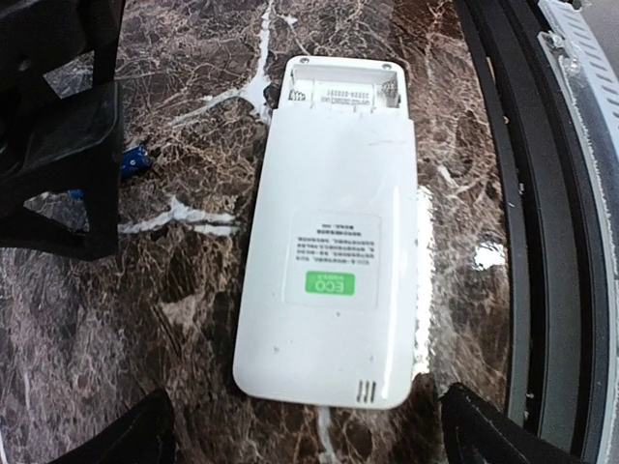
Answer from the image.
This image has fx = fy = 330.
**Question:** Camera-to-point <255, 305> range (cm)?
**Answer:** 9.8 cm

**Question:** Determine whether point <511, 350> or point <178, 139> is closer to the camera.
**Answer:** point <511, 350>

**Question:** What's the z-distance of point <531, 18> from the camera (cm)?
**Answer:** 16.0 cm

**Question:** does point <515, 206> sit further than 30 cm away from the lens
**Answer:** no

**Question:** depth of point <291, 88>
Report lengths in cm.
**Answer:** 12.7 cm

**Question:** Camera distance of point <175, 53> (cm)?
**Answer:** 16.0 cm

